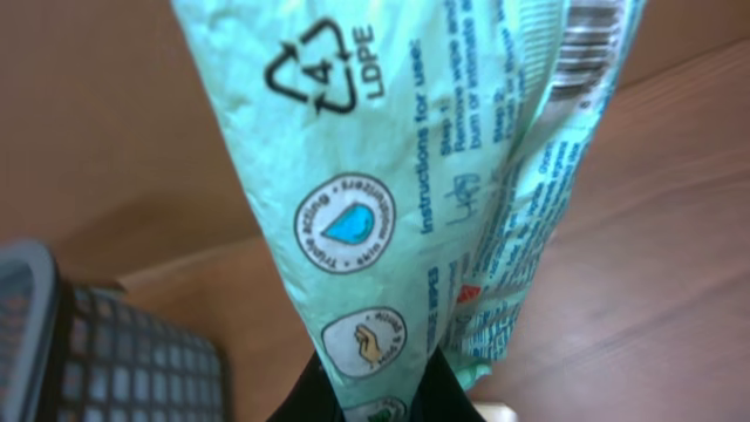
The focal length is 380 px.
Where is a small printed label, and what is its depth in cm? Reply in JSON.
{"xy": [366, 335], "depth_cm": 6.0}
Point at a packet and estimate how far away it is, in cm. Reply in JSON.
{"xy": [410, 110], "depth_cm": 5.0}
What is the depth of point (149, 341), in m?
0.393
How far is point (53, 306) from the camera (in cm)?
29.7
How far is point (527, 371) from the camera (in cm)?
40.1
